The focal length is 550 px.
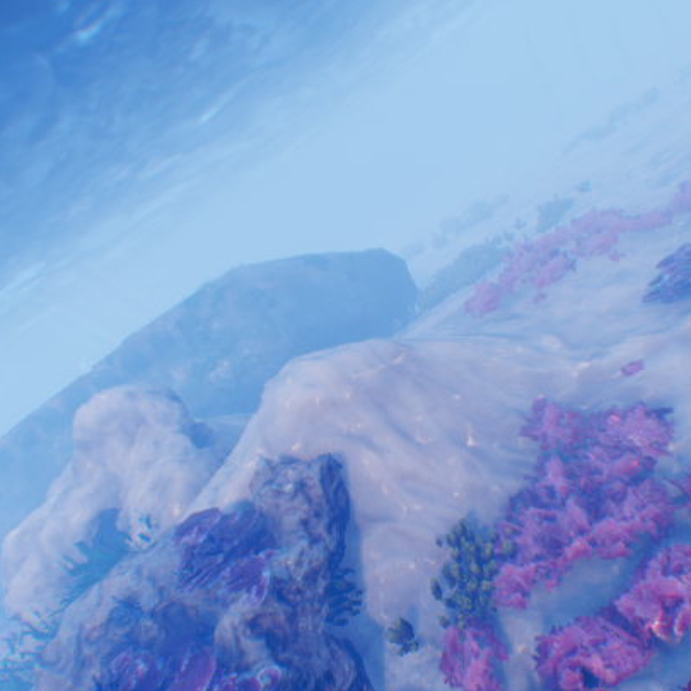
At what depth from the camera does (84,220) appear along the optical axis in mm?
29380

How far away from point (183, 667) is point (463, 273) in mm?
20258

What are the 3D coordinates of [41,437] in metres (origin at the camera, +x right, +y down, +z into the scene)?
(-12.09, 3.76, 22.27)

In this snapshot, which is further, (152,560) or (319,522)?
(152,560)

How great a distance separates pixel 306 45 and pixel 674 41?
46026 millimetres

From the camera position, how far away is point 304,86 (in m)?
34.2

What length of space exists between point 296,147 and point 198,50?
1599 inches

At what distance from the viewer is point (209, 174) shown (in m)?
40.3

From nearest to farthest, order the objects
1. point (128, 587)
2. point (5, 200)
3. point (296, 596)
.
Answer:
point (296, 596)
point (128, 587)
point (5, 200)

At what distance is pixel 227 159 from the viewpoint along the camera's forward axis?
3962cm

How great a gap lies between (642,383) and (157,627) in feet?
34.2

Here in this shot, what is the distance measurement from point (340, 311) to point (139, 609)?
551 inches

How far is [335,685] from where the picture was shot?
754cm

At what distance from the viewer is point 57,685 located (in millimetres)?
9461

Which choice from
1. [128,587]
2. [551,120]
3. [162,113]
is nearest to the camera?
[128,587]

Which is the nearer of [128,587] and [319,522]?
[319,522]

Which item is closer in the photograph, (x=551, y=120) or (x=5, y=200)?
(x=5, y=200)

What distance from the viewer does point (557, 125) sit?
177 feet

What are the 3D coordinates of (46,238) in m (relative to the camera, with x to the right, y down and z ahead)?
(-14.39, -5.08, 27.68)

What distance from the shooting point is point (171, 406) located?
51.0ft

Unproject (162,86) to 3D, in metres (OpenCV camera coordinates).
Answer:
(-6.17, -8.75, 19.67)

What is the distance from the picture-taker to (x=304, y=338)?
21135mm

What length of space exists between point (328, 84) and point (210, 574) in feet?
119
